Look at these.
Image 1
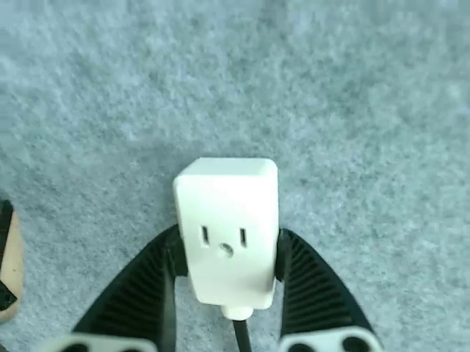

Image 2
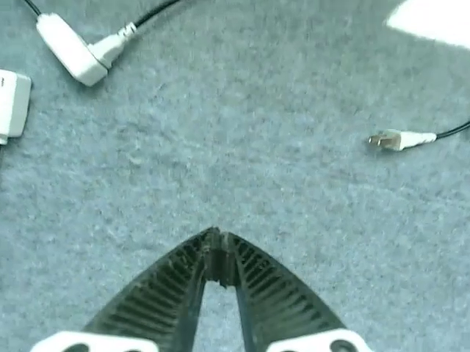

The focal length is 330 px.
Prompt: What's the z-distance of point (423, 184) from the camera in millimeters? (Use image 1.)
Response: 106 mm

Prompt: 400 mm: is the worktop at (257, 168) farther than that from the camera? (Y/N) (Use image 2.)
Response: N

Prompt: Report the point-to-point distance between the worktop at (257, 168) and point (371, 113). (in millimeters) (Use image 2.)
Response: 105 mm

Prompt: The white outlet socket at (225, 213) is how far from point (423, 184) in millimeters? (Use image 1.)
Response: 63 mm

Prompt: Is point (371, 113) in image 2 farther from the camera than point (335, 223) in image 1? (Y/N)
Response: Y

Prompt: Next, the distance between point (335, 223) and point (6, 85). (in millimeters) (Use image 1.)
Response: 126 mm

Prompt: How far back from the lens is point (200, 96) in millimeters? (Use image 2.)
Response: 271 mm

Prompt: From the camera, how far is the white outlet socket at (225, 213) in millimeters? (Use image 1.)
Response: 100 mm

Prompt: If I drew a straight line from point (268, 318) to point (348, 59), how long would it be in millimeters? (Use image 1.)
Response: 104 mm

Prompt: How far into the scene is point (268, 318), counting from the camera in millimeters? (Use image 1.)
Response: 138 mm

